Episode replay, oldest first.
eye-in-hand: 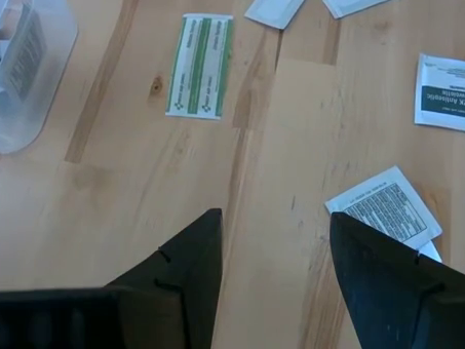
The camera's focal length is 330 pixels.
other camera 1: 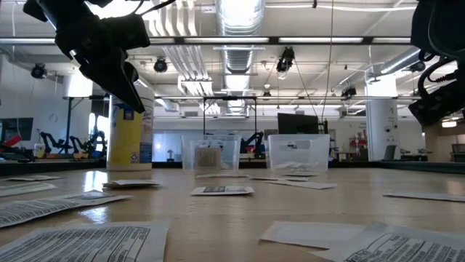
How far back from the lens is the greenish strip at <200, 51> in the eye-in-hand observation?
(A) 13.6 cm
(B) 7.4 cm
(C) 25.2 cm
C
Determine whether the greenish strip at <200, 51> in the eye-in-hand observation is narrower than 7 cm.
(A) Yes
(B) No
A
